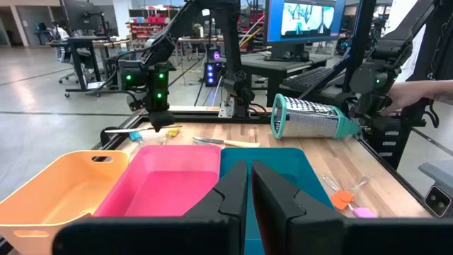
Find the gripper-frame vertical offset from the pointing axis to the pink tray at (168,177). Report lengths in m.
down 0.219
Sideways move to line up with the pink tray, please. Report lengths in m.
left 0.145
Please estimate how far the pink tray lies ahead of the gripper tips along its pointing axis. Report lengths in m.
0.347
